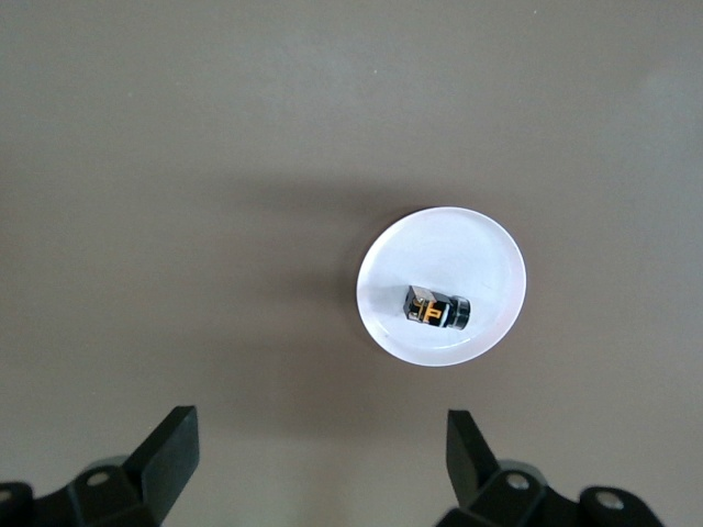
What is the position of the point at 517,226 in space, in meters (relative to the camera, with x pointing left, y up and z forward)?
(-0.179, 0.042, 0.464)

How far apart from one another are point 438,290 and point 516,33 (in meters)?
0.27

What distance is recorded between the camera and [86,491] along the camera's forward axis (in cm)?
9.9

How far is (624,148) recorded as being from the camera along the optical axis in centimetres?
44.3

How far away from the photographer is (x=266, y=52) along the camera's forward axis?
1.333 ft

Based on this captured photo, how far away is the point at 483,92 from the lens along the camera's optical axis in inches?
16.64

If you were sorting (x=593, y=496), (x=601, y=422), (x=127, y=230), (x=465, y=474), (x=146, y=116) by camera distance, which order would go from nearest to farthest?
(x=593, y=496) < (x=465, y=474) < (x=146, y=116) < (x=127, y=230) < (x=601, y=422)

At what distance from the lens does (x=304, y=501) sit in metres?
0.56

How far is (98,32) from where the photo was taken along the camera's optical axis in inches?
15.63

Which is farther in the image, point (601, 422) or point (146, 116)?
point (601, 422)

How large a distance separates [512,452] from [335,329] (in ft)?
0.95

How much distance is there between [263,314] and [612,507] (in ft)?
1.39

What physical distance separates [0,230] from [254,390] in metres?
0.32

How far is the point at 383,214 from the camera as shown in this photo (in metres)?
0.46

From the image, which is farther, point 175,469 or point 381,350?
point 381,350

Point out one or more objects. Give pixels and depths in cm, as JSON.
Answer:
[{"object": "switch", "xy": [434, 312], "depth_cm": 45.4}]

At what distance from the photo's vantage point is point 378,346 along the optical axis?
0.50m

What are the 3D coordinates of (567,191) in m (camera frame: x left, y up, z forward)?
(-0.229, 0.079, 0.454)
